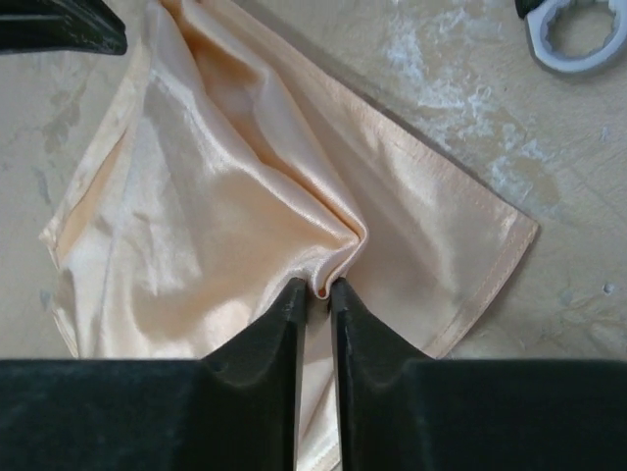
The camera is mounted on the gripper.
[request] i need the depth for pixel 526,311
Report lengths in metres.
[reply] 0.160 metres, roughly.
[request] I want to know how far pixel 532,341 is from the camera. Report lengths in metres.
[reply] About 0.159 metres.
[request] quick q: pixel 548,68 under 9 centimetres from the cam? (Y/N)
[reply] N
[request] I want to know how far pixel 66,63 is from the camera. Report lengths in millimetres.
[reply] Depth: 333 millimetres.
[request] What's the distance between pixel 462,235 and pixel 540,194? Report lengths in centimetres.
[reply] Best guess: 3.2 centimetres.
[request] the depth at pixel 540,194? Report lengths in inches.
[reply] Approximately 6.2 inches.
